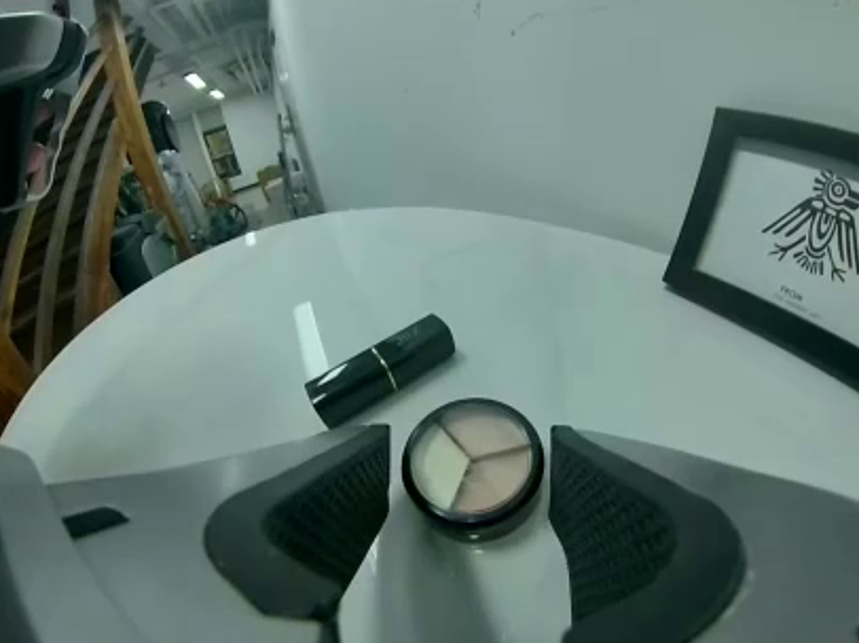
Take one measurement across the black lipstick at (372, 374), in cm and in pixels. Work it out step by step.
Physical span ≈ 7.3 cm
Endpoints: (313, 408), (450, 332)
Span in the image = √((450 − 313)² + (408 − 332)²) = 157 px
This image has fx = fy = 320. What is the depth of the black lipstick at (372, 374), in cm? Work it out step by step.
Depth = focal length × physical span / span in the image = 320 × 7.3 / 157 = 14.9 cm
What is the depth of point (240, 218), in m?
3.354
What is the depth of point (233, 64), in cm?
344.1
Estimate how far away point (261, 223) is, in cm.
359.5
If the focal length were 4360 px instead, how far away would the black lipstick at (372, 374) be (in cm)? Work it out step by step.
Depth = focal length × physical span / span in the image = 4360 × 7.3 / 157 = 202.7 cm
